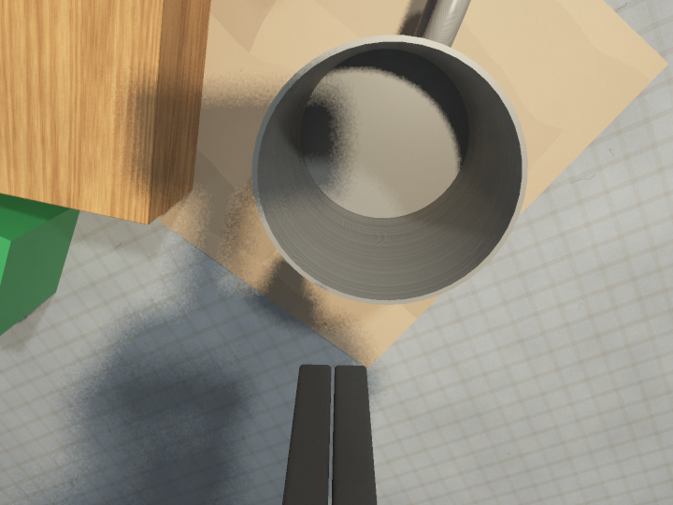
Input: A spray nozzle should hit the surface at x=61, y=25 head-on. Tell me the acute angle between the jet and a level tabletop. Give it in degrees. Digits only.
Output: 90
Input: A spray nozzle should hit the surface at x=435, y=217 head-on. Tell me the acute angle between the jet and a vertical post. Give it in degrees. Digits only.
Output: 88
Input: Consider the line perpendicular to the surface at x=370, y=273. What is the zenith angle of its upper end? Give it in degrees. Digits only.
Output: 88
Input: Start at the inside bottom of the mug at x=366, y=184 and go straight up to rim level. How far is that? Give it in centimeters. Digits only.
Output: 8.6
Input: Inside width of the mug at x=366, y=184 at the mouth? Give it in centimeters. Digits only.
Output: 8.7
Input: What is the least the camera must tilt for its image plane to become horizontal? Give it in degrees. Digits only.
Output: 22
